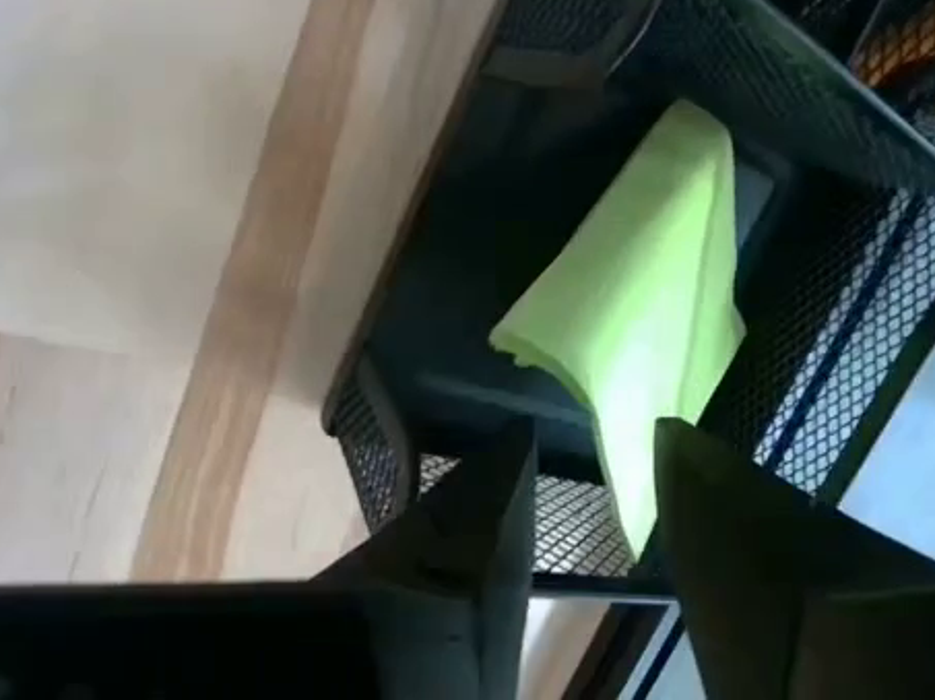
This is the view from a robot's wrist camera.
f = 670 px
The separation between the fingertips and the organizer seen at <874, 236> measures 109 mm.
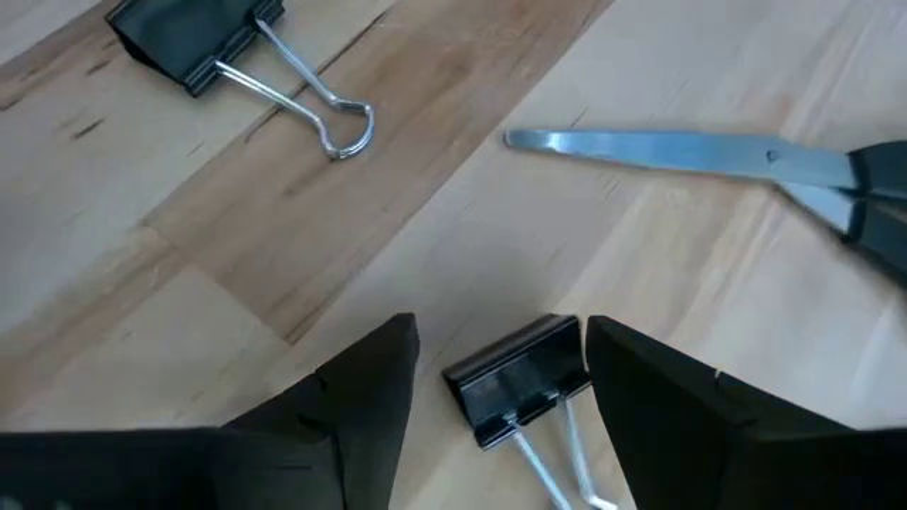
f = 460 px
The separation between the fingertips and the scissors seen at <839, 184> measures 130 mm.
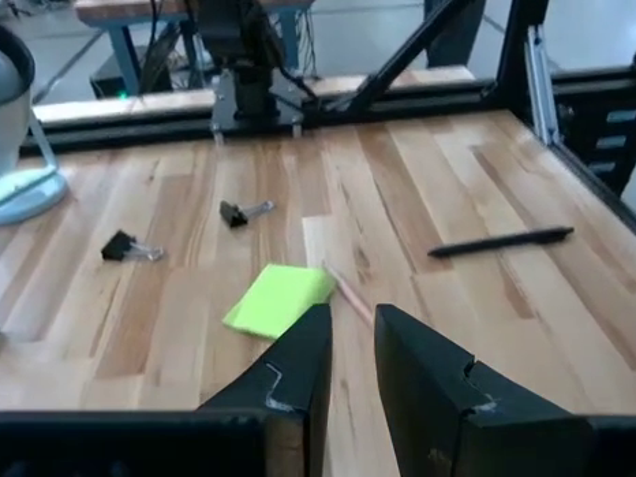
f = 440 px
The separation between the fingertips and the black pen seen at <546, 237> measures 372 mm.
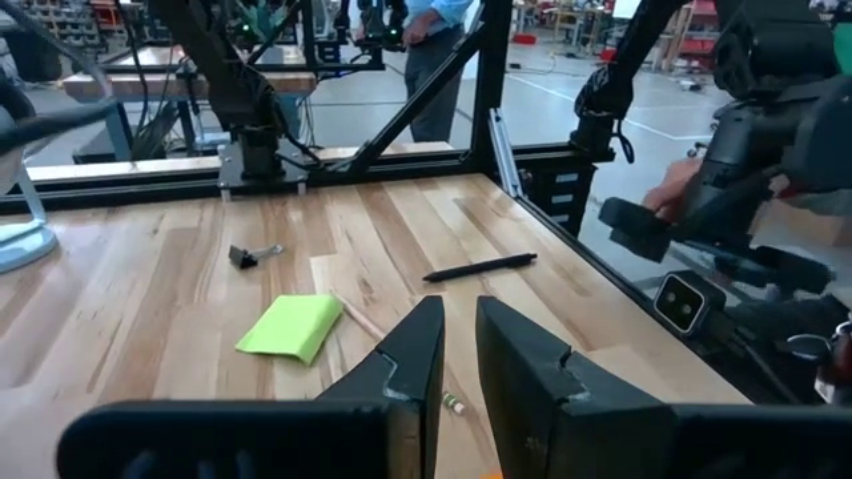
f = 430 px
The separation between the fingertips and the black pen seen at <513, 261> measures 403 mm.
